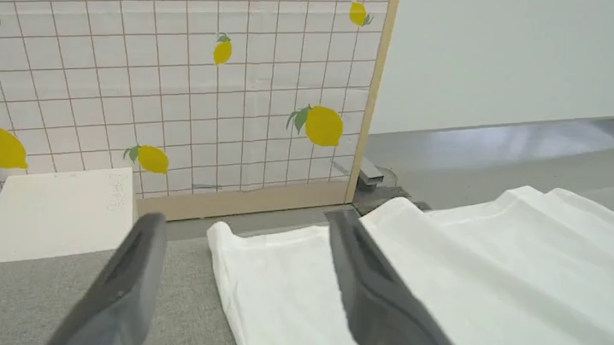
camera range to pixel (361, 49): 31.1 in
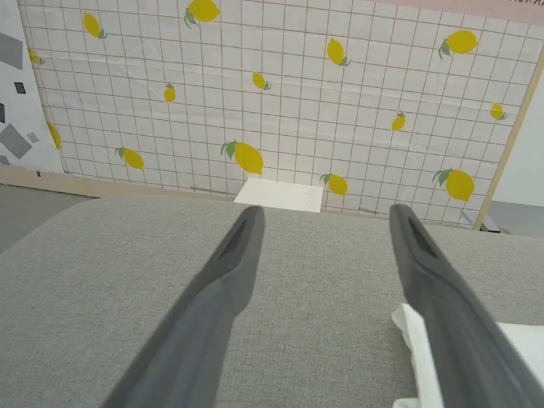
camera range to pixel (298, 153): 34.9 in
